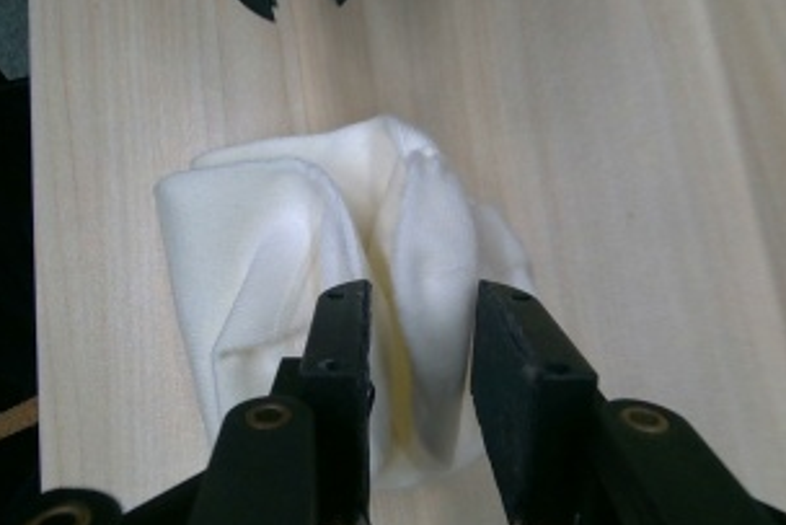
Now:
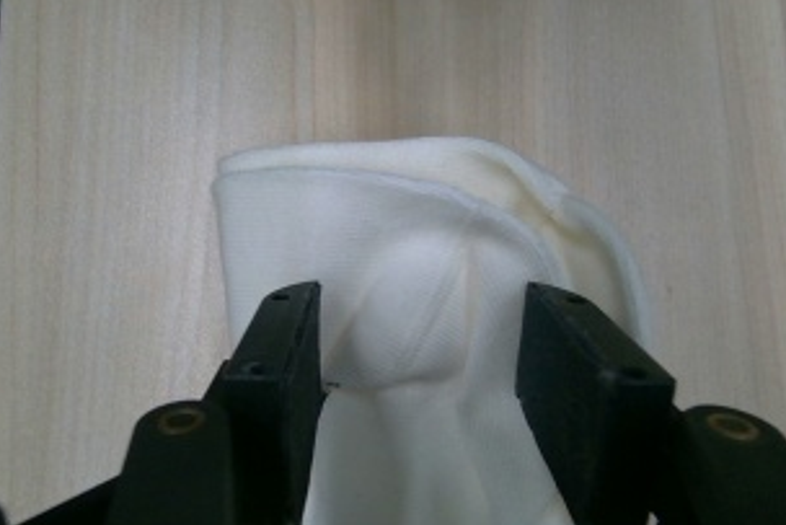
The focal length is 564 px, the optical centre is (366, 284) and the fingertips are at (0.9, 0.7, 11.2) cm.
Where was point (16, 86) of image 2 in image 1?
[50, 116]
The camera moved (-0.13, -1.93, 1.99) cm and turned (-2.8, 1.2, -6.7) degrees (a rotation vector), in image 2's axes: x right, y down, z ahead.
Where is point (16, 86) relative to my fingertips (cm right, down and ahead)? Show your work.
Match in image 1: (50, 116)
Lens distortion: small
Without the rotation = (50, 116) rotated by (2.8, -1.2, 6.7) degrees = (53, 46)
Disparity in y = 46 - 86 = -40 px
Pixels from centre = 46 - 284 = -238 px
Depth = (focal length * move down - pixels from centre * move ahead) / disparity = (564 * (-1.93) - (-238) * 1.99) / (-40) = (-1088.52 - (-473.62)) / (-40) = -614.9 / (-40) = 15.4 cm
Right of the camera: about -9.7 cm
Down from the camera: about -5.5 cm
From the fingertips = (right, down, depth) - fingertips = (-9.7, -5.5, 15.4) - (0.9, 0.7, 11.2) = (-10.6, -6.2, 4.2) cm
Between the fingers? no
